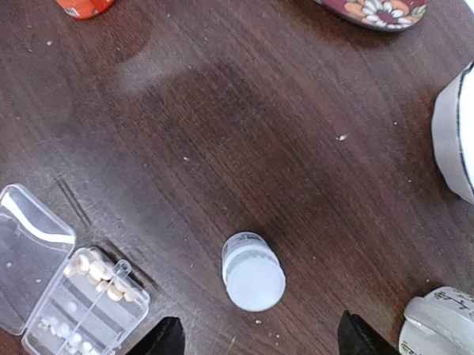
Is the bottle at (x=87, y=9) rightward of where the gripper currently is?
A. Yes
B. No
B
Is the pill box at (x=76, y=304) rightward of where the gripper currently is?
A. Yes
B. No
B
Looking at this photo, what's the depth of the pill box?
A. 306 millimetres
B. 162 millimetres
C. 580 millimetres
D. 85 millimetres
B
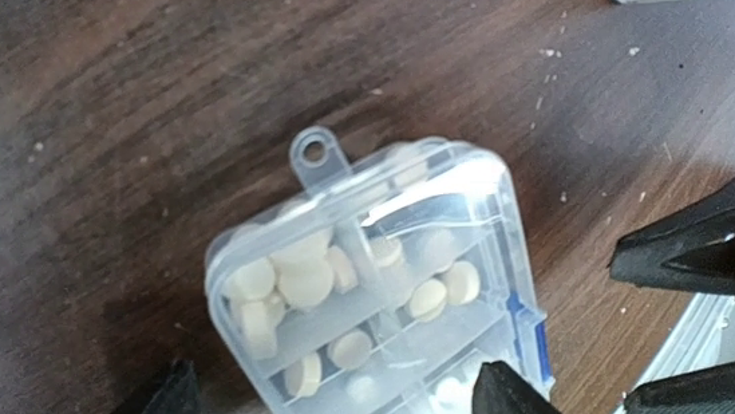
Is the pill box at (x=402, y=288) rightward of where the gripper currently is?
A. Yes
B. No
A
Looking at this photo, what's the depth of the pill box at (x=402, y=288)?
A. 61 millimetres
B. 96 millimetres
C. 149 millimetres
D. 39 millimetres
B
